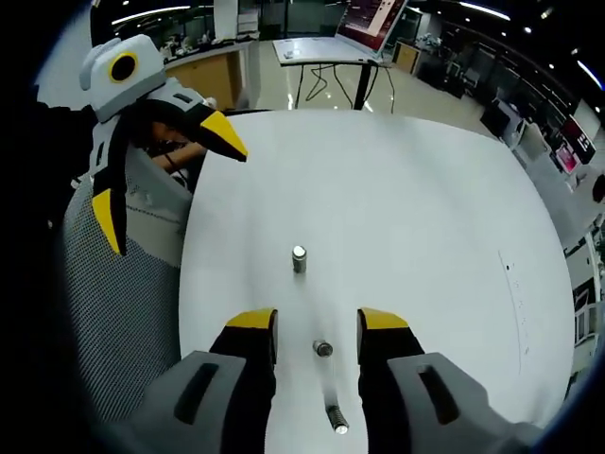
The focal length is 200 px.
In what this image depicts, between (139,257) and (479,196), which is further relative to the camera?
(479,196)

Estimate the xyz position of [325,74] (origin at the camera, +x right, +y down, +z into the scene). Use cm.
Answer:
(25.3, -242.4, 257.9)

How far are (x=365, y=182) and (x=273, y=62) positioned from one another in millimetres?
3942

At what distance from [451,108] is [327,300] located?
4.061 metres

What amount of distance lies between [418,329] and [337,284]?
0.430 ft

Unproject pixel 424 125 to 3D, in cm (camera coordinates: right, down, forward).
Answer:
(34.3, -29.6, 47.5)

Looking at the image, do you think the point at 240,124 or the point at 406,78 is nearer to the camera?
the point at 240,124

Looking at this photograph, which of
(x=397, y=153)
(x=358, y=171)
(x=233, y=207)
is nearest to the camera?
(x=233, y=207)

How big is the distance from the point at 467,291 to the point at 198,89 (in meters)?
2.363

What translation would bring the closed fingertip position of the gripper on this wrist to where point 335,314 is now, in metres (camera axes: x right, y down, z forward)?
(0.026, 0.047, 0.098)

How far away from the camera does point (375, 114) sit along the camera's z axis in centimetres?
46.9

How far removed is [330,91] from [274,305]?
2731 mm

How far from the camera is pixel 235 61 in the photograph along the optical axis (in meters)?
1.380

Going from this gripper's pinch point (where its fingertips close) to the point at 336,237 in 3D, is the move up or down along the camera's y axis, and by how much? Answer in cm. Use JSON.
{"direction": "up", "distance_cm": 4.3}

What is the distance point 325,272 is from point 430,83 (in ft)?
15.861

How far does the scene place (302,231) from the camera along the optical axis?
0.280m

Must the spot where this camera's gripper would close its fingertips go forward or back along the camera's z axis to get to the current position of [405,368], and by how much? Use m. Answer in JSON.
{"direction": "back", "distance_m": 0.077}

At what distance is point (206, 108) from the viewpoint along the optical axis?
0.421 ft

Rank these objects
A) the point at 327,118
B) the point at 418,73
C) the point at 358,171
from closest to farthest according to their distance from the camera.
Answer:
1. the point at 358,171
2. the point at 327,118
3. the point at 418,73

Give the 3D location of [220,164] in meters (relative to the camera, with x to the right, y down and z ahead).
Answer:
(-0.171, -0.115, 0.346)

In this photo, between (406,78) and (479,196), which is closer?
(479,196)

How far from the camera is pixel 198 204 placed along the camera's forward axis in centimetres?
29.6

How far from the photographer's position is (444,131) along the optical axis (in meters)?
0.475

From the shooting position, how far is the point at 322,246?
0.270 metres

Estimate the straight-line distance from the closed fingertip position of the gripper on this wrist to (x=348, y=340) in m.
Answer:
0.119

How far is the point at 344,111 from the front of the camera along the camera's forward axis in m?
0.462

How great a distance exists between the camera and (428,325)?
213mm
